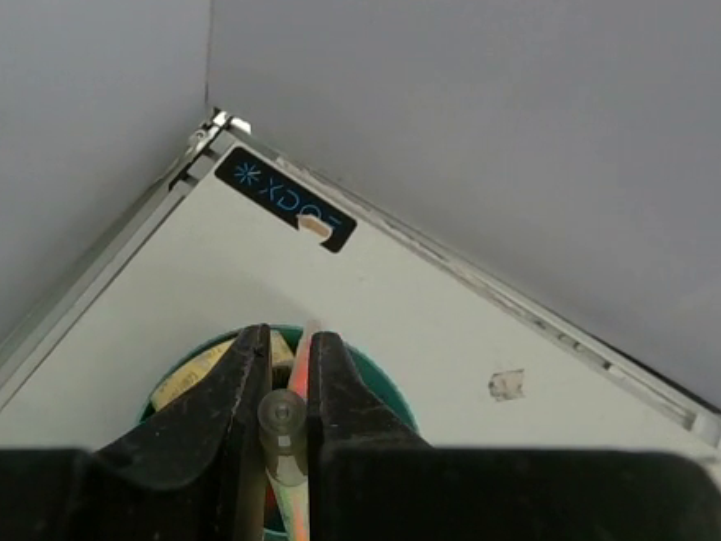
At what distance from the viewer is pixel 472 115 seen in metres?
0.399

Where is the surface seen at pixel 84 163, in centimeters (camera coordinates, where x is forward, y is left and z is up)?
(38.7, 17.1, 6.6)

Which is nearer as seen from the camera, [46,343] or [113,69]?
[113,69]

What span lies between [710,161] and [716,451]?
0.833 ft

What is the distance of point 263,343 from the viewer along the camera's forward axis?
0.434ft

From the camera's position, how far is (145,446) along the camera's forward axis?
0.079 metres

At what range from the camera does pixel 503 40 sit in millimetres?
346

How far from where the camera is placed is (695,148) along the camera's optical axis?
343mm

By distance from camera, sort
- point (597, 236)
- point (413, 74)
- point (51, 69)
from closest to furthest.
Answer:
point (51, 69), point (413, 74), point (597, 236)

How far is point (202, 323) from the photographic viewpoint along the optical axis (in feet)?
1.396

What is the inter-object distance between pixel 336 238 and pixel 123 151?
16.2 cm

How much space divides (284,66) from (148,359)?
0.710 ft

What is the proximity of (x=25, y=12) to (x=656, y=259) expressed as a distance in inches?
15.18

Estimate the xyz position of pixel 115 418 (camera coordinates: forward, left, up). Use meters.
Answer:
(0.386, 0.151, -0.092)

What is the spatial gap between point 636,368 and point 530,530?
0.539 meters

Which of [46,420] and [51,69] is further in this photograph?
[46,420]

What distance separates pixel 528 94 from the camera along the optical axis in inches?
14.45

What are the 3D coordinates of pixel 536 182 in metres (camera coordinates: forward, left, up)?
(0.421, -0.113, 0.056)

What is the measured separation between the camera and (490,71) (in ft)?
1.201

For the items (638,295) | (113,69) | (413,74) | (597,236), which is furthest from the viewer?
(638,295)

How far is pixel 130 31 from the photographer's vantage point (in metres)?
0.351

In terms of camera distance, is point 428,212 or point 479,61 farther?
point 428,212

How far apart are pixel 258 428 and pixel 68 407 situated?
320 millimetres
